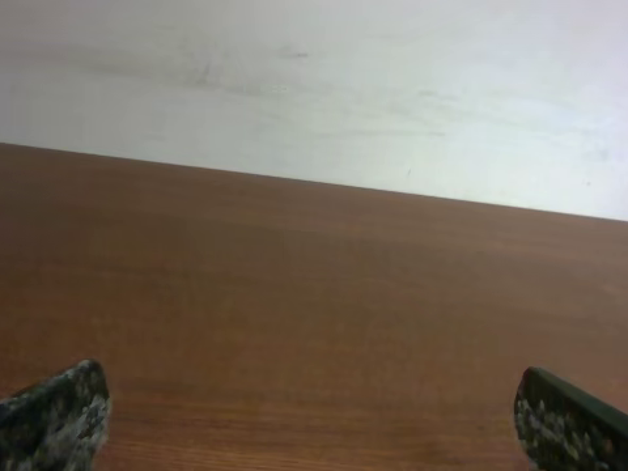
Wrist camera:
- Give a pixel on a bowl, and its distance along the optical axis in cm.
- I'd need a view that shows the bowl, and this one doesn't.
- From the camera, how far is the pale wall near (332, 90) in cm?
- 56.7 cm
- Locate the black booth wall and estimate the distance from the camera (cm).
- I can't find the black booth wall in this picture.
